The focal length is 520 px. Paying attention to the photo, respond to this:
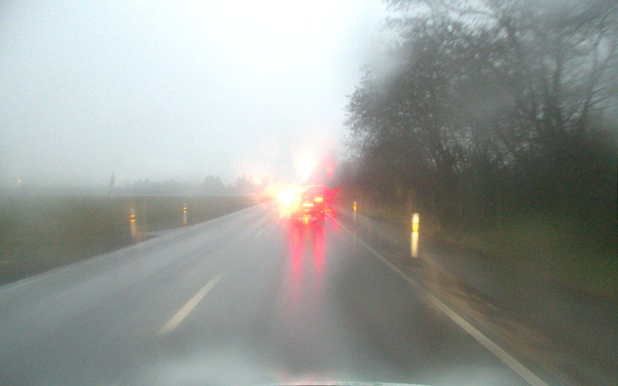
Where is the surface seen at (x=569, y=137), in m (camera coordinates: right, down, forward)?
(7.80, -1.51, 15.89)

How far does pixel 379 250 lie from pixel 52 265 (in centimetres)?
788

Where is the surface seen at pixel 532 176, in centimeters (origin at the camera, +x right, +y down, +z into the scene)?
(744, -43, 1766)

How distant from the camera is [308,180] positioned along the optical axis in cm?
2559

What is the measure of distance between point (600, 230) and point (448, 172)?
15.9 metres

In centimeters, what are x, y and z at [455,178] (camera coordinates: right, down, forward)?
(789, -63, 2893)

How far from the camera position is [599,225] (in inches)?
563

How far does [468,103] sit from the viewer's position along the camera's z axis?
25842 millimetres

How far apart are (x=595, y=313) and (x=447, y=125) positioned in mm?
14066

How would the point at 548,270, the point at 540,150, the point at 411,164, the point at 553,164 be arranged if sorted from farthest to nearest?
the point at 411,164, the point at 553,164, the point at 540,150, the point at 548,270

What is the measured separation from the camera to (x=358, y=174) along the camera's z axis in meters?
59.8

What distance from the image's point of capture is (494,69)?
1974 cm

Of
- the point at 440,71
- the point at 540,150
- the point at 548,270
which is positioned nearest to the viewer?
the point at 548,270

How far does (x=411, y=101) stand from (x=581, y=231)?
408 inches

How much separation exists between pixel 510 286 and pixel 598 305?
1.48 meters

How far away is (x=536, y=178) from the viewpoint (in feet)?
57.4

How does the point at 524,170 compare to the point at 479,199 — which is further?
the point at 479,199

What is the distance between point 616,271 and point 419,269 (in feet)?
15.1

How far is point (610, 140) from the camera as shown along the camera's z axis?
14.9m

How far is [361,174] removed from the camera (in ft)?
197

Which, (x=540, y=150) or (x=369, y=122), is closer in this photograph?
(x=540, y=150)

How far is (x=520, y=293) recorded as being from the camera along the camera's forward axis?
28.8 feet

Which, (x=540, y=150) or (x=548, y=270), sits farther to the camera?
(x=540, y=150)
